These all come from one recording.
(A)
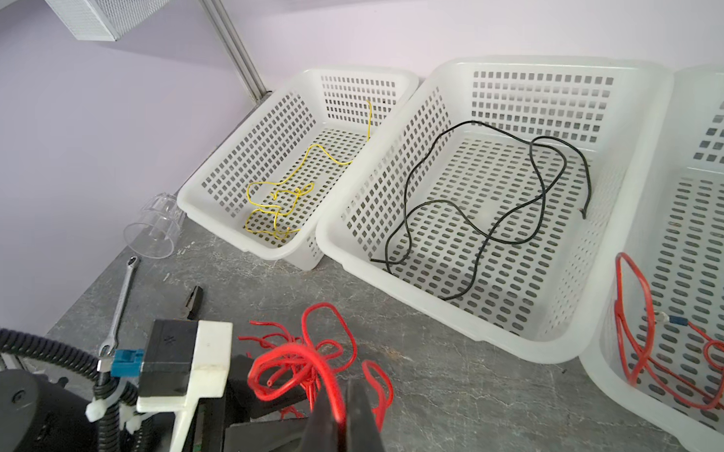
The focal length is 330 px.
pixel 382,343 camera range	389 millimetres
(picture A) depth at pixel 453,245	429 millimetres
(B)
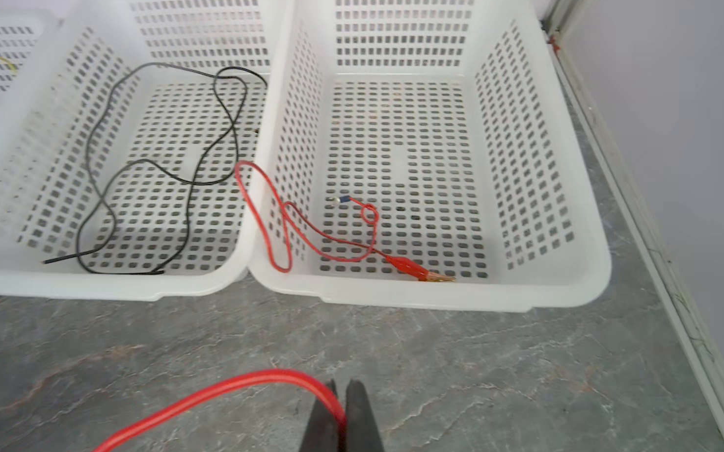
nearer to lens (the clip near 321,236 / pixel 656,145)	The clip near 321,236
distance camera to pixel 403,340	318 millimetres
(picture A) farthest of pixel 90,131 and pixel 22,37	Pixel 90,131
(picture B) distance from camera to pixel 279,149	287 millimetres
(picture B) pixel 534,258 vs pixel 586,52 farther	Pixel 586,52
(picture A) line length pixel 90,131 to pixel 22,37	155 millimetres
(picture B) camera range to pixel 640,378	311 millimetres
